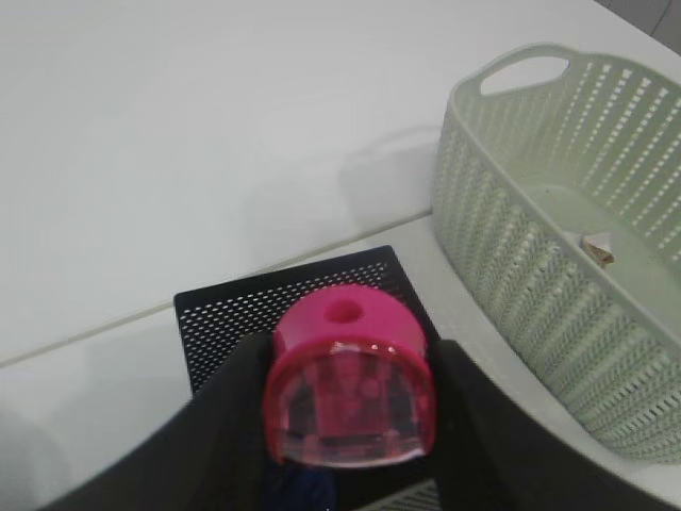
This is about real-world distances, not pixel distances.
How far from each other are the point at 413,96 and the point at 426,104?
14mm

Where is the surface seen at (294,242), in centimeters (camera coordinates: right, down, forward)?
(-2.8, 0.2, 31.3)

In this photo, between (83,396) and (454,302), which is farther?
(454,302)

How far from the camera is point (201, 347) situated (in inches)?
5.89

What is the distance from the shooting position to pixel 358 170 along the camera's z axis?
36.3 centimetres

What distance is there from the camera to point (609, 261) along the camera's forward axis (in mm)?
301

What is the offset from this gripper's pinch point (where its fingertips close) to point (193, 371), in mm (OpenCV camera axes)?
(-44, 5, 26)

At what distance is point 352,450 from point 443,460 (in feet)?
0.060

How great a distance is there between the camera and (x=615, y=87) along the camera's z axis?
0.326 meters

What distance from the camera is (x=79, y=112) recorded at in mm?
367

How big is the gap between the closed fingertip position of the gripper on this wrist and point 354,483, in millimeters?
29

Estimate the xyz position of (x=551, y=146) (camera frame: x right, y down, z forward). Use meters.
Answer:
(0.142, -0.062, 0.355)

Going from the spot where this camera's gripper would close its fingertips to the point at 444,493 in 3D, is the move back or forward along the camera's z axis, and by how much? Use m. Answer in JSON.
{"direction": "back", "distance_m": 0.017}

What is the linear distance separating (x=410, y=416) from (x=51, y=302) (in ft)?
0.749

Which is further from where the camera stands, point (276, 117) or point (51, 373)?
point (276, 117)

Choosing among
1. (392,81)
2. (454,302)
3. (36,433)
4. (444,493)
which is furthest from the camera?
(392,81)

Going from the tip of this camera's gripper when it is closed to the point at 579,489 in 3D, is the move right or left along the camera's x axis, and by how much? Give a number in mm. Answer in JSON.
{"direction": "right", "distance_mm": 27}

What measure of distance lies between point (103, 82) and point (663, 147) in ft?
1.257

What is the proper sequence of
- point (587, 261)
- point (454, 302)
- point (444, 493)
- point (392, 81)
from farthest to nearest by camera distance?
1. point (392, 81)
2. point (454, 302)
3. point (587, 261)
4. point (444, 493)

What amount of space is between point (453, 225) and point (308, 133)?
0.146 m

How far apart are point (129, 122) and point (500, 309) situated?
275 millimetres

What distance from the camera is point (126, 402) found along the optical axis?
9.38 inches

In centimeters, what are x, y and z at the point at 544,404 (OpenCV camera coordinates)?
(10.1, 8.3, 26.3)

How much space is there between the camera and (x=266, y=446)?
105 millimetres

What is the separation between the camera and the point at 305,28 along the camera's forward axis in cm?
48.3

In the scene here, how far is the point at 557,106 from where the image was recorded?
1.099ft

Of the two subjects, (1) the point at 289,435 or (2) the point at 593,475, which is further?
(1) the point at 289,435
